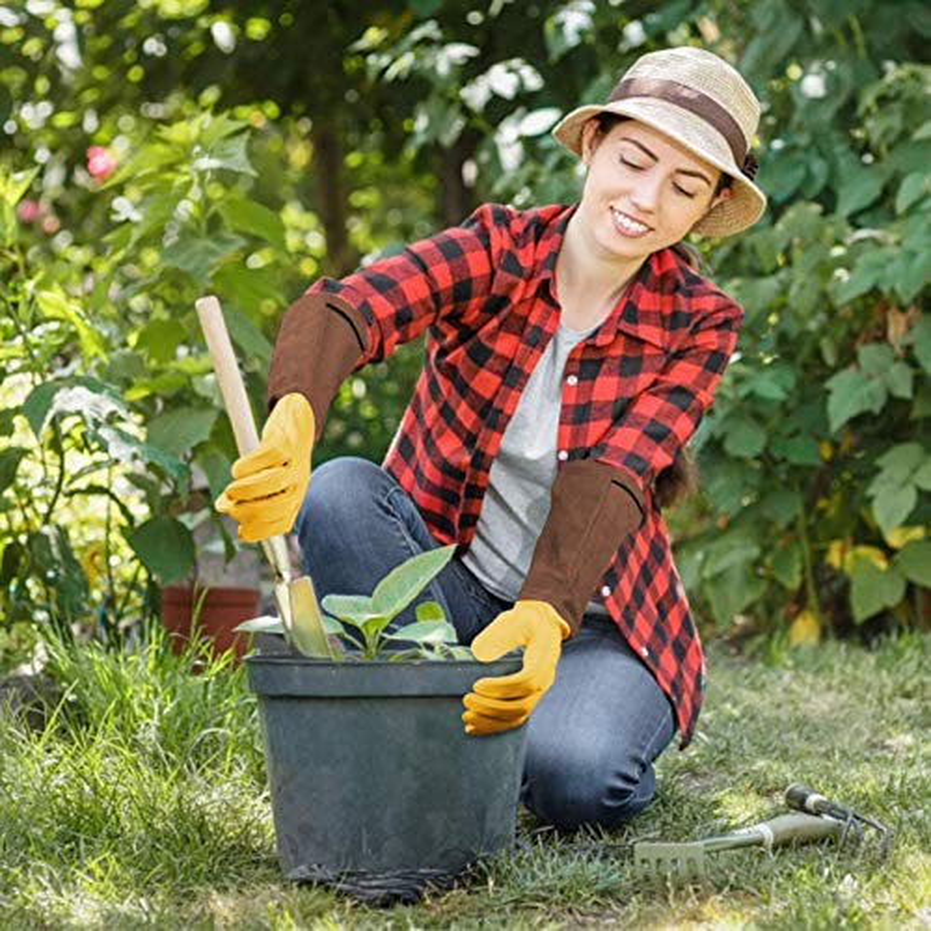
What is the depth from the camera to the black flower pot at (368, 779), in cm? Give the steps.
Edge pixels: (264, 755), (524, 757)
True size across the line of sight ~ 26.3 cm
Size in the image = sqrt((524 - 264)**2 + (757 - 755)**2) = 260 px
Focal length ~ 2970 px
Distance = focal length * true size / size in the image = 2970 * 26.3 / 260 = 300.4 cm
